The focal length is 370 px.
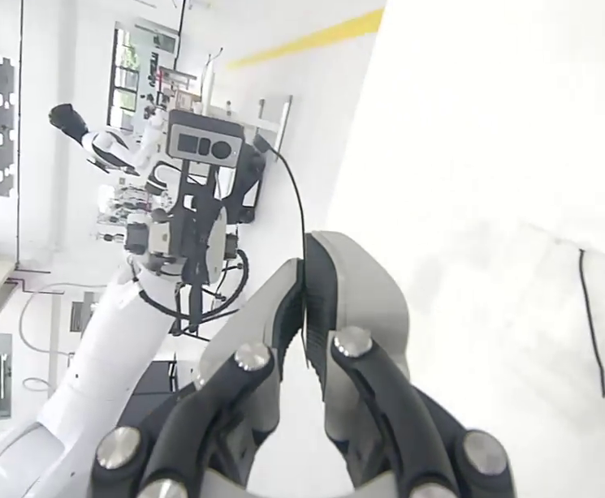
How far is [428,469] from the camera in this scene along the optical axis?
61 millimetres

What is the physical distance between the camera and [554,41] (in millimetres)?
281

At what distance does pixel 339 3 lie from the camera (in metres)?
2.183

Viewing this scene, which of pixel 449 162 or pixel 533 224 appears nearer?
pixel 533 224

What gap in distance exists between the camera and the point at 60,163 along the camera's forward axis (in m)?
6.311

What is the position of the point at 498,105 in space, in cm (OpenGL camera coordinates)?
(17.1, 12.5, -31.8)

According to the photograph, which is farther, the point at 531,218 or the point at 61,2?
the point at 61,2

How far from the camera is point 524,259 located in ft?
0.910

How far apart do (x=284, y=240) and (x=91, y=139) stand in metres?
1.497

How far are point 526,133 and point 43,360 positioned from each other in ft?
25.776

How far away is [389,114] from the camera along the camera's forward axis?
0.460 meters

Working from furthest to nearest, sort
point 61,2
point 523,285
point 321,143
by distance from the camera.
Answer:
1. point 61,2
2. point 321,143
3. point 523,285

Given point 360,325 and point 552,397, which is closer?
point 360,325

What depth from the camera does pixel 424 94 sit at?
405mm

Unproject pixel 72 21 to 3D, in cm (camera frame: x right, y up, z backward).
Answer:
(-369.2, 365.1, -587.1)

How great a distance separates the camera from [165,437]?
6.7 cm

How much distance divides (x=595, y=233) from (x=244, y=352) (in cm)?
26.0

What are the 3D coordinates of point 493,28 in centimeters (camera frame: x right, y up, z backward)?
(17.5, 20.1, -33.5)

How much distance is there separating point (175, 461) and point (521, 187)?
31.1cm

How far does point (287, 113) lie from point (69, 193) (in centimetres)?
555.3

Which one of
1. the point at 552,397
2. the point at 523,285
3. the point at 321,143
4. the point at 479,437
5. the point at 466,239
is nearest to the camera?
the point at 479,437

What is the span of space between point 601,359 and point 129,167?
2.840 m

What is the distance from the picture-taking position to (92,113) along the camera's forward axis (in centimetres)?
621.6
